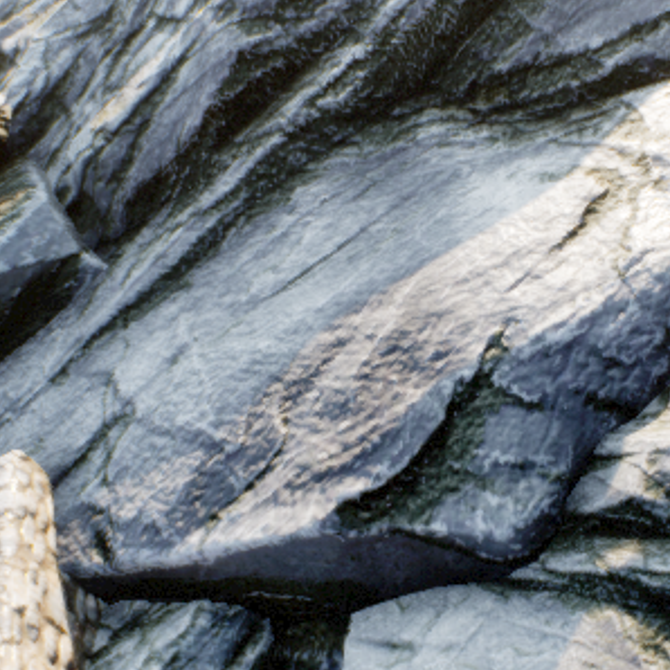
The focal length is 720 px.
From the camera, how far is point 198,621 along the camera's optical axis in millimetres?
6527

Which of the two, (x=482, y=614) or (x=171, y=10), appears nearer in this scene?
(x=482, y=614)

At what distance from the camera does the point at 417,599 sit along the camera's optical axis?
5805 millimetres

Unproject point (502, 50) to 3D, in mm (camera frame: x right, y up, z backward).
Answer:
(2130, 3525, -8851)

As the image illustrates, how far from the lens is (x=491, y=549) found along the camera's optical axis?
16.5ft

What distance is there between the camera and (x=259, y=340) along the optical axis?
24.0 feet

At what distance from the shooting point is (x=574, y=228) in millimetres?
6281

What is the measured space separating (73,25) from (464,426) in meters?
10.3

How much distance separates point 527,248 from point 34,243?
6305mm

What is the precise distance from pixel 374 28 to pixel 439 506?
6376 mm

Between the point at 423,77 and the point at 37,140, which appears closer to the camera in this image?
the point at 423,77

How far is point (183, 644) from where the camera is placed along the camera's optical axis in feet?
20.8

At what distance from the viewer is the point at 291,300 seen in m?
7.64

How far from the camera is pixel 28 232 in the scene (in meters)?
9.69

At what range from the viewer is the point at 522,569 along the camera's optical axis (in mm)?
5183

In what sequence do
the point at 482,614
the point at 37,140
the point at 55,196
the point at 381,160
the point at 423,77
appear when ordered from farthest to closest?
1. the point at 37,140
2. the point at 55,196
3. the point at 423,77
4. the point at 381,160
5. the point at 482,614

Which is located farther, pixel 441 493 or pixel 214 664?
pixel 214 664

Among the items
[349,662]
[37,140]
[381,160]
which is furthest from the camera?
[37,140]

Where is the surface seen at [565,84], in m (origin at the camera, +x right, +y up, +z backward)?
(2.75, 2.95, -8.24)

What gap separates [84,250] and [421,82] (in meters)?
4.82

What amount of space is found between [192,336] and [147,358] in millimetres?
586

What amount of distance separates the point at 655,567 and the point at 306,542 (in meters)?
2.55

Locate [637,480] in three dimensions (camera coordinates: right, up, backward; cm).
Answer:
(208, -100, -462)
